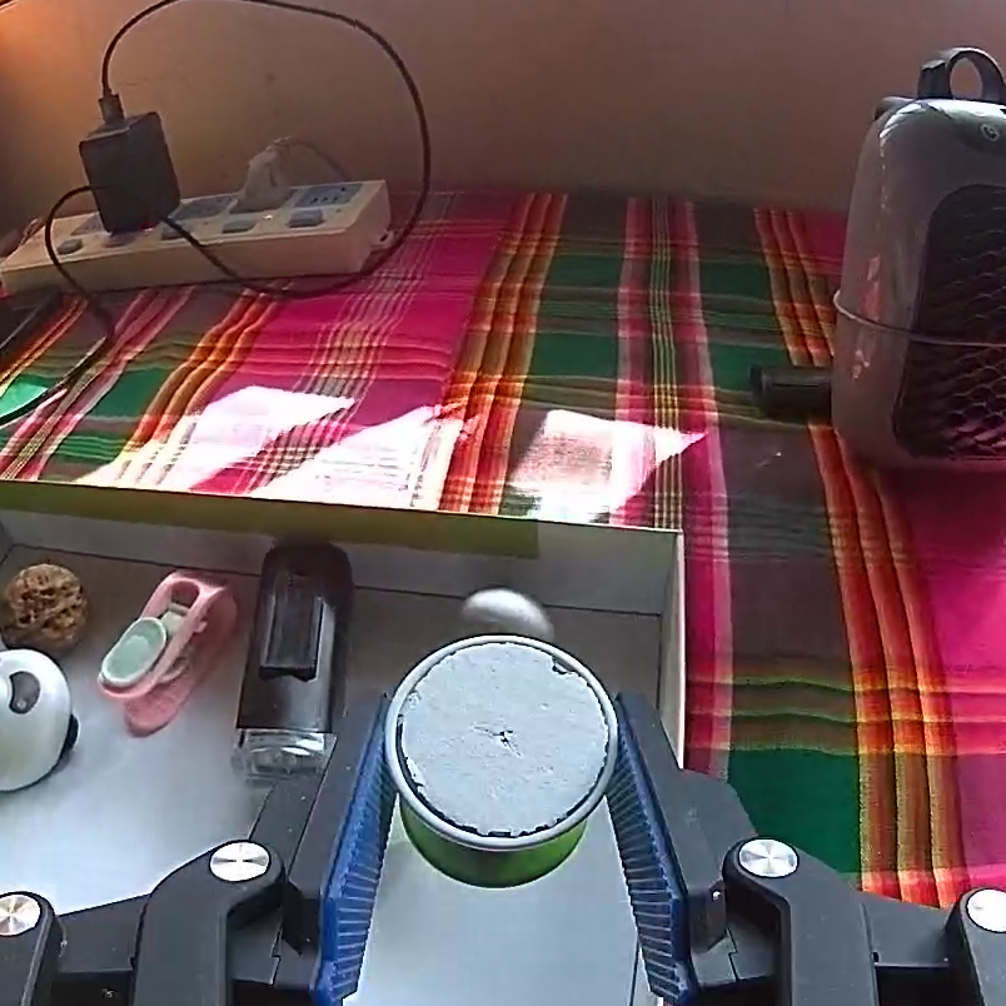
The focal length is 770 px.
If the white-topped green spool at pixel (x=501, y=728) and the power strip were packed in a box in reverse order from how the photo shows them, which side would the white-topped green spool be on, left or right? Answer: left
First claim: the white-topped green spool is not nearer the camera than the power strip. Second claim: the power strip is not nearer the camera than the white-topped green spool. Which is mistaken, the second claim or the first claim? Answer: the first claim
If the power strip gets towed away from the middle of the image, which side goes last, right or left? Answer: right
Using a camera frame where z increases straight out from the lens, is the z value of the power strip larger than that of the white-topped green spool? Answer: yes
